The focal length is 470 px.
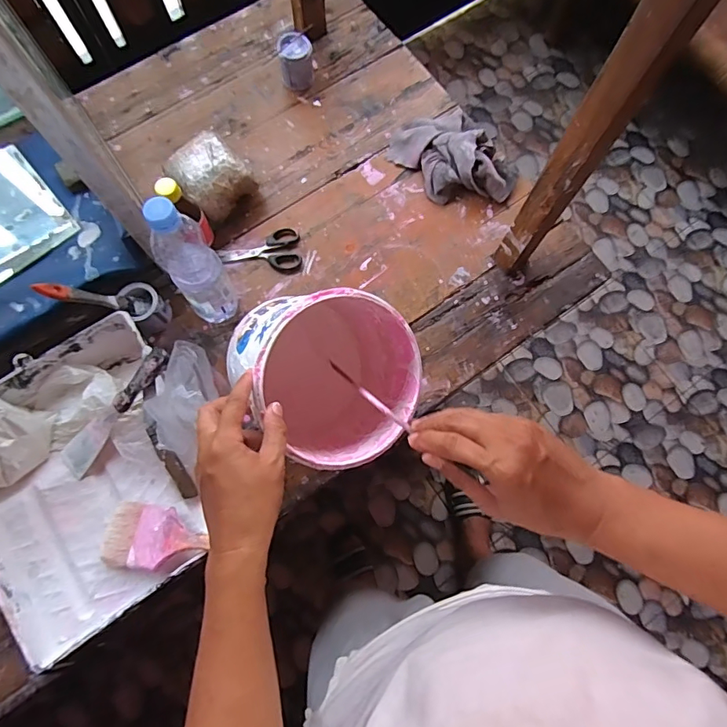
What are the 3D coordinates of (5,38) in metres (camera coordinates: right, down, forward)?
(-0.268, -0.243, 0.349)

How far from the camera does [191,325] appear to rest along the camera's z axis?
70.2 centimetres

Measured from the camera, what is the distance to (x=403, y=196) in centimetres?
76.9

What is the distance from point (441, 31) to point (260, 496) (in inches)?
78.82

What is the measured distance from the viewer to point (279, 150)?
2.570 feet

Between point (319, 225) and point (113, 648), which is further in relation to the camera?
point (113, 648)

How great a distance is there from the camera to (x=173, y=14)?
1172 mm

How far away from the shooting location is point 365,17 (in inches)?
33.80

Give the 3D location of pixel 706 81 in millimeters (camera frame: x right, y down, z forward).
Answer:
(1088, -894, 1475)

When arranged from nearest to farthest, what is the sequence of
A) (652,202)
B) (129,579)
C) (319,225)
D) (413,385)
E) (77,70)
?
(413,385), (129,579), (319,225), (77,70), (652,202)

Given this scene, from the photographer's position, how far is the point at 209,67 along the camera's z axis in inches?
32.35

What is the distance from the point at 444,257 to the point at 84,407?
22.10 inches

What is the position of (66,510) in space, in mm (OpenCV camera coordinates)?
(-387, 192, 607)

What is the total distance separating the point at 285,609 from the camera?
4.174ft

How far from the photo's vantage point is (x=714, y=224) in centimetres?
158.4

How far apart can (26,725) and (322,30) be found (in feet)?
5.645

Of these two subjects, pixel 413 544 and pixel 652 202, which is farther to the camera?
pixel 652 202

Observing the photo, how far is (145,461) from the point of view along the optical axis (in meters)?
0.612

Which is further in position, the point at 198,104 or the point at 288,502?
the point at 198,104

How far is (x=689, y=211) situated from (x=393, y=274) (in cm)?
144.4

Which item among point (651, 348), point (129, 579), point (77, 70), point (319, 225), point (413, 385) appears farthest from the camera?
point (651, 348)

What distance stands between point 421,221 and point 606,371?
99.0cm

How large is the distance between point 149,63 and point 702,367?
1666 mm
